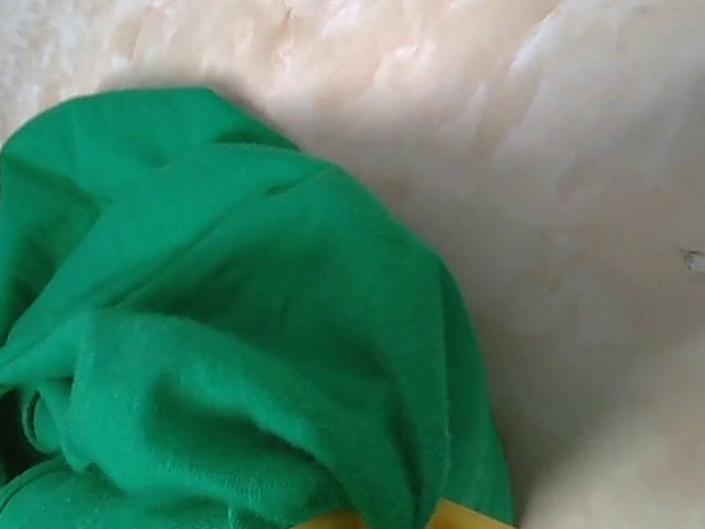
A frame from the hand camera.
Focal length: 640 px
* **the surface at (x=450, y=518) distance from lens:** 8 centimetres.
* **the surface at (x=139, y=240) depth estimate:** 24 centimetres.
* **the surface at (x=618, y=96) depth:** 14 centimetres.
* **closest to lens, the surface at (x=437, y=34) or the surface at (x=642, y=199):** The surface at (x=642, y=199).
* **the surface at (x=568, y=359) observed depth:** 15 centimetres.
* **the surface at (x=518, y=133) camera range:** 16 centimetres.
